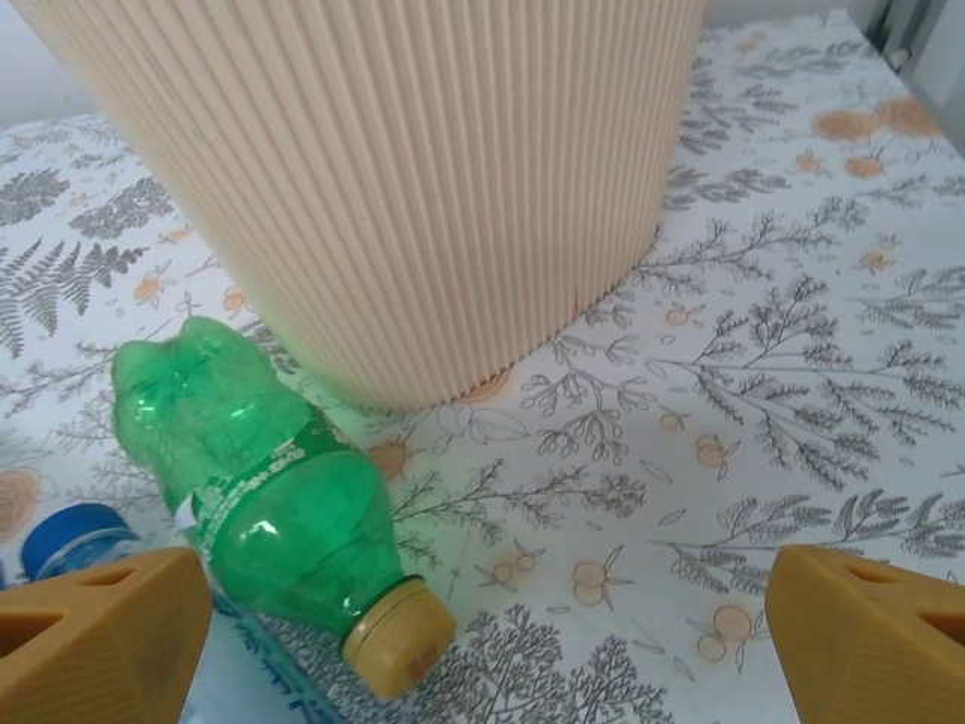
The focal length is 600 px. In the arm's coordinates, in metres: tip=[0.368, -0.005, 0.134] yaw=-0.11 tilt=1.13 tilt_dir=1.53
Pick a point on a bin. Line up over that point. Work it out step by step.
Bin: at (407, 181)
Going straight down, the gripper lands at: (540, 700)
Error right in the image ≈ -0.021 m
Error up in the image ≈ 0.111 m
Image right, in the arm's axes = (cos(yaw), sin(yaw)) = (cos(-0.11), sin(-0.11)) = (0.994, -0.110)
Image up, in the arm's axes = (-sin(yaw), cos(yaw)) = (0.110, 0.994)
Move = error right × image right + error up × image up = -0.021 × (0.994, -0.110) + 0.111 × (0.110, 0.994) = (-0.009, 0.113) m
Goal = tip + move = (0.368, -0.005) + (-0.009, 0.113) = (0.359, 0.108) m
Distance to move = √((-0.009)² + 0.113²) = 0.113 m
Lined up before moving (within 0.02 m)? 0.113 ≥ 0.02, so no
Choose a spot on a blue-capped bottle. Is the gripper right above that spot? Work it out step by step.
Blue-capped bottle: at (73, 543)
Going straight down, the gripper lands at: (540, 700)
Error right in the image ≈ -0.149 m
Error up in the image ≈ 0.043 m
Image right, in the arm's axes = (cos(yaw), sin(yaw)) = (cos(-0.11), sin(-0.11)) = (0.994, -0.110)
Image up, in the arm's axes = (-sin(yaw), cos(yaw)) = (0.110, 0.994)
Move = error right × image right + error up × image up = -0.149 × (0.994, -0.110) + 0.043 × (0.110, 0.994) = (-0.143, 0.059) m
Goal = tip + move = (0.368, -0.005) + (-0.143, 0.059) = (0.225, 0.054) m
Distance to move = √((-0.143)² + 0.059²) = 0.155 m
Lined up (within 0.02 m)? 0.155 ≥ 0.02, so no
